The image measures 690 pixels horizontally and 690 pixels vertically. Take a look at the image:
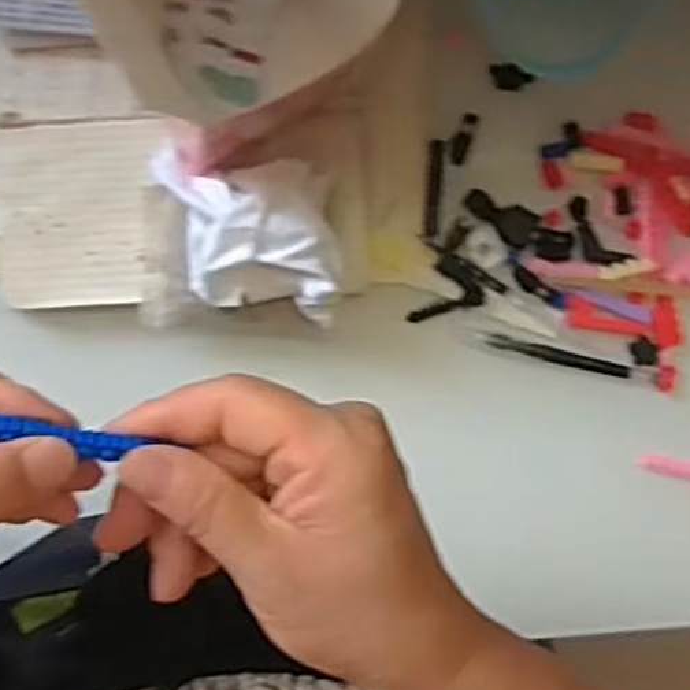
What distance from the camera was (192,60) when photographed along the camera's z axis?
0.446m

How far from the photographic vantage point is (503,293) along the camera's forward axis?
0.488 metres

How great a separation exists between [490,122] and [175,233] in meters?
0.169

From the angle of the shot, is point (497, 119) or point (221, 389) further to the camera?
point (497, 119)

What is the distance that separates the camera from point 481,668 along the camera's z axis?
0.280m

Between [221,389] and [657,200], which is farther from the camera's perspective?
[657,200]

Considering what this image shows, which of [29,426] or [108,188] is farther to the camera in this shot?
[108,188]

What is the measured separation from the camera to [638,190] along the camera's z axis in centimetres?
48.8

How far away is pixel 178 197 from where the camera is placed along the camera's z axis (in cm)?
44.2

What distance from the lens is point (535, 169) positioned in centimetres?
48.7

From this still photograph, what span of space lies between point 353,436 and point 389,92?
0.257m

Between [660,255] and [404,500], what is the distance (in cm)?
26.9

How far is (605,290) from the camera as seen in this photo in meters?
0.490

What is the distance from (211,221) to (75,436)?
182mm

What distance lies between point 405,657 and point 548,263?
26.8 cm

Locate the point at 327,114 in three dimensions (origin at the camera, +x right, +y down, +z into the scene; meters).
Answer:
(-0.008, -0.112, 0.464)

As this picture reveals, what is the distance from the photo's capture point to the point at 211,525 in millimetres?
272

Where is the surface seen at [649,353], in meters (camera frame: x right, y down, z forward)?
(0.159, 0.005, 0.496)

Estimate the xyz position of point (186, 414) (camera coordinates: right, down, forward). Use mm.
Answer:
(-46, 20, 278)

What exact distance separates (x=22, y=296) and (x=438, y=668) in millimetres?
287

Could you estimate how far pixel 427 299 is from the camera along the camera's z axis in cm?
48.7
